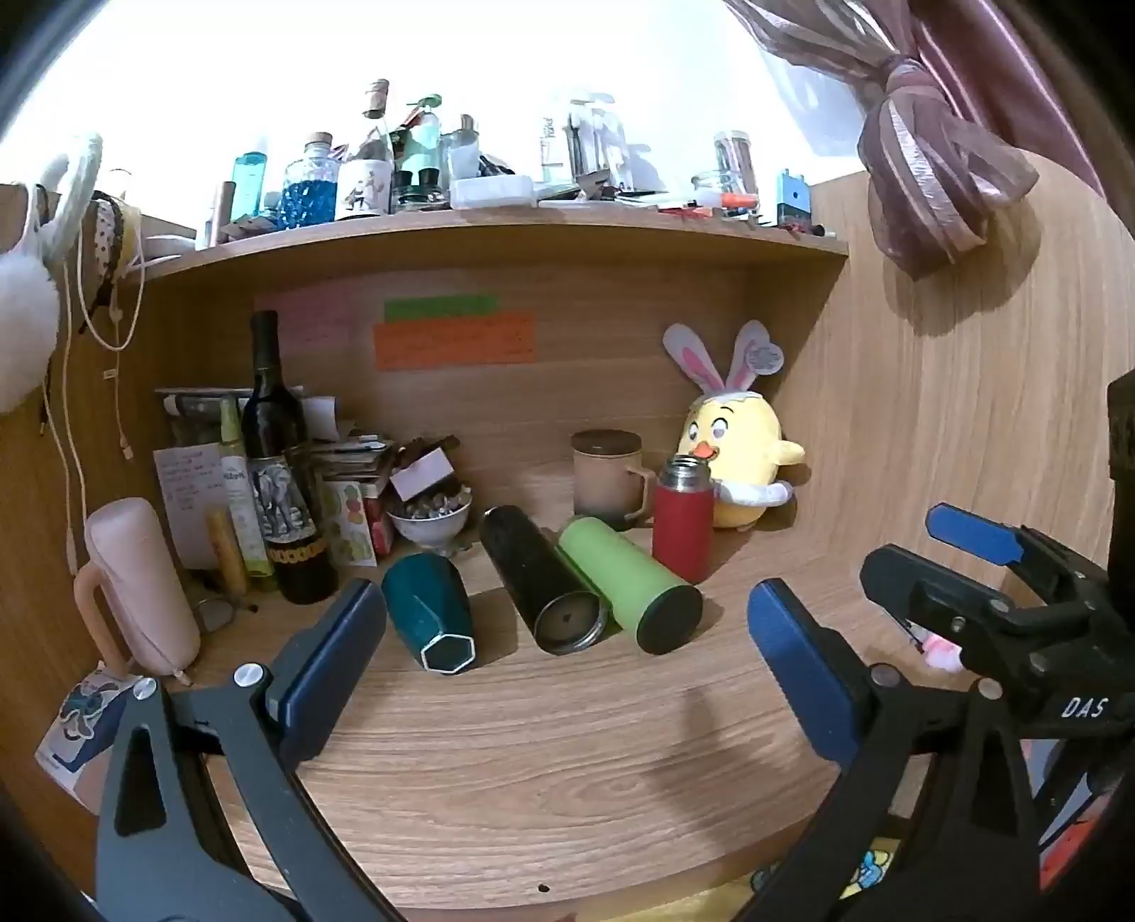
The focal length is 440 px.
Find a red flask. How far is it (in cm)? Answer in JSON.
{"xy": [683, 497], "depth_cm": 40.1}
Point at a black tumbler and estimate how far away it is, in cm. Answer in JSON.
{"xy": [561, 609], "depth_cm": 33.4}
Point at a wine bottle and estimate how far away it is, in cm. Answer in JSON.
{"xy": [274, 427], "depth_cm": 33.7}
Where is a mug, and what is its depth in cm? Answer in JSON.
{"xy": [612, 491], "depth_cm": 53.5}
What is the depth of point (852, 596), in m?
0.375
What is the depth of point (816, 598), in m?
0.381
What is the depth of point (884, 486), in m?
0.370
